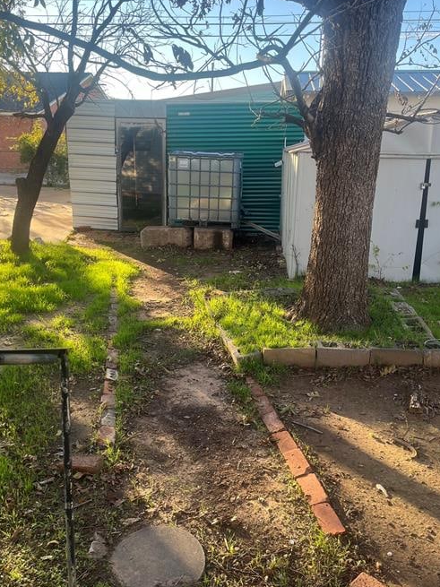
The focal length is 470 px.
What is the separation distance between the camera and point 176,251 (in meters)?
9.66

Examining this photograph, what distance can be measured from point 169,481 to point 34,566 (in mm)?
883

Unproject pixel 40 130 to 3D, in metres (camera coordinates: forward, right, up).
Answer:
(22.03, -8.35, 7.61)

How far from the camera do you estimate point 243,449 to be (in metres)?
3.23

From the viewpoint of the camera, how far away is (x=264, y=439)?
3.33 metres

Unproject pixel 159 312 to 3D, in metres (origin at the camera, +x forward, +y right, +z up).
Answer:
(6.09, -0.78, -0.24)

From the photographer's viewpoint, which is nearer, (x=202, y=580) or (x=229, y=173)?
(x=202, y=580)

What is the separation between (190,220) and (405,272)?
467cm

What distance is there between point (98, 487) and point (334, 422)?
178cm

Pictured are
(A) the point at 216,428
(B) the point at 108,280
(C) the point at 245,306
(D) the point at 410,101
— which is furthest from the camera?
(D) the point at 410,101

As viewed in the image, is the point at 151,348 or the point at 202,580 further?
the point at 151,348

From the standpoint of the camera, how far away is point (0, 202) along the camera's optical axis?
15827 millimetres

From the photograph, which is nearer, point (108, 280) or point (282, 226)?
point (108, 280)

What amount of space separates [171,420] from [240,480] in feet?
2.82

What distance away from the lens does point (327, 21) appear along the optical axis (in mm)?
4033

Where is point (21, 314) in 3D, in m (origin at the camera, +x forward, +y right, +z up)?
(5.59, -2.34, -0.24)

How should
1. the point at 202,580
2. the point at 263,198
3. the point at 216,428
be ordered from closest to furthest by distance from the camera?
the point at 202,580
the point at 216,428
the point at 263,198

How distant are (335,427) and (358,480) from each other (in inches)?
23.9

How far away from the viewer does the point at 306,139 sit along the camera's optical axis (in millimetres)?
10099

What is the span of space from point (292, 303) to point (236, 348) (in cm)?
140

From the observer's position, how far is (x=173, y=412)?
146 inches

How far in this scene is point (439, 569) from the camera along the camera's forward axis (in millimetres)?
2332

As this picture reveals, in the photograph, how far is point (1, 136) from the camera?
82.4 ft
